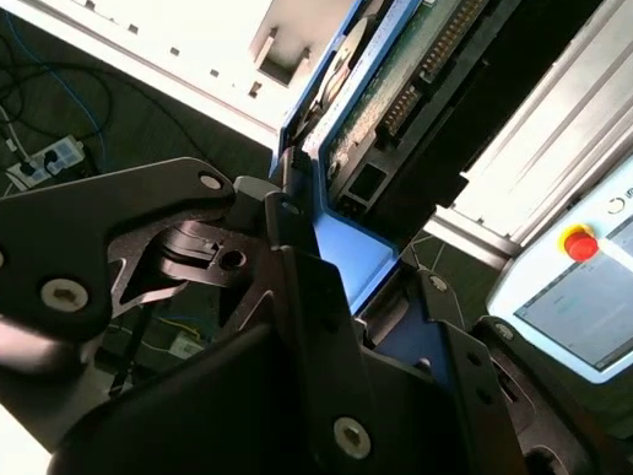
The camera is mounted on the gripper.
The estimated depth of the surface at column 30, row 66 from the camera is 48.4 in.
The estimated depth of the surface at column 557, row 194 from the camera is 20.7 in.
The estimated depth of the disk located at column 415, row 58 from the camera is 4.9 in.
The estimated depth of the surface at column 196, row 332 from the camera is 66.1 in.
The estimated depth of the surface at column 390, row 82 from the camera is 5.3 in.
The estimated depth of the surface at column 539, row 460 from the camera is 4.0 in.
